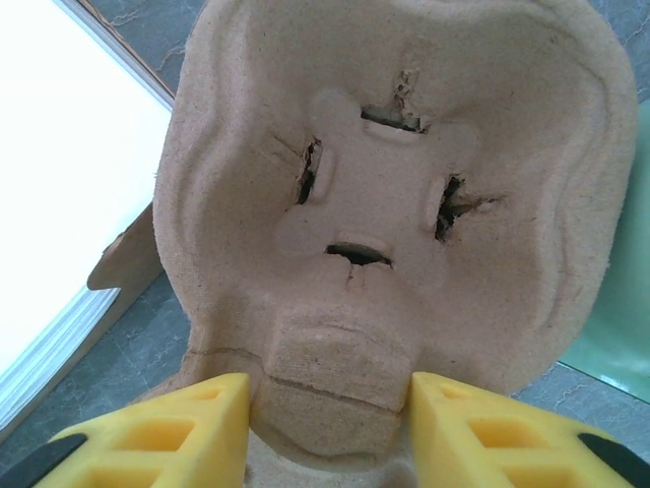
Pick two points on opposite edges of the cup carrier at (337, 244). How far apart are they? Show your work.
Physical size: about 10.2 cm
Opposite edges: (157, 244), (611, 244)
Size in pixels = 611 - 157 = 454 px
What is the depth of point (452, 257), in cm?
12.3
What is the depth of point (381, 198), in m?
0.127
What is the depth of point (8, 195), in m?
0.131
